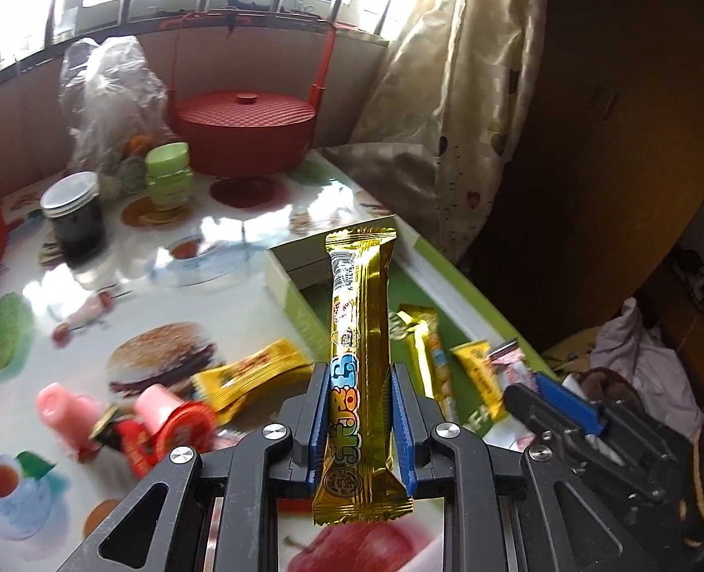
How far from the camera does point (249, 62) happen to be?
1.405ft

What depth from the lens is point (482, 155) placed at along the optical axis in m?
0.586

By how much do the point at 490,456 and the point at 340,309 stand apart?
0.259 ft

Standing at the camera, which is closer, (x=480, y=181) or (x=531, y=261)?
(x=480, y=181)

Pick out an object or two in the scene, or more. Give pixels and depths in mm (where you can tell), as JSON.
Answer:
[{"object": "long gold snack bar", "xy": [359, 339], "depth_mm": 113}, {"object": "plastic bag", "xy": [110, 95]}, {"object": "pink jelly cup", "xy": [60, 409]}, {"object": "dark jar", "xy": [75, 219]}, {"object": "red lidded basket", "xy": [247, 130], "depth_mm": 324}, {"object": "yellow packet", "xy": [254, 374], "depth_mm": 182}]

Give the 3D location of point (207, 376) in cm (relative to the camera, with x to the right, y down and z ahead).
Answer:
(-9.5, 5.9, 18.0)

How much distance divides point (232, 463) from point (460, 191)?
671 millimetres

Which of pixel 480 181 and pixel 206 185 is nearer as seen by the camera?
pixel 206 185

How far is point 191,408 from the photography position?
0.458ft

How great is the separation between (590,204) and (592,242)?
110 millimetres

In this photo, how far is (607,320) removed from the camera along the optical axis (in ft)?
2.307

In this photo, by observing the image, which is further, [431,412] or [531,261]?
[531,261]

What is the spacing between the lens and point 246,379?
0.179 meters

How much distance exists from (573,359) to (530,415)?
2.747 feet

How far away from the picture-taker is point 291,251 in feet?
0.831

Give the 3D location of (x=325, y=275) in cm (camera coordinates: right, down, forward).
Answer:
(-2.4, -0.9, 27.8)

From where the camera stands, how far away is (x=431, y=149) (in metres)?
0.602

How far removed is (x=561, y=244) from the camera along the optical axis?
758 mm
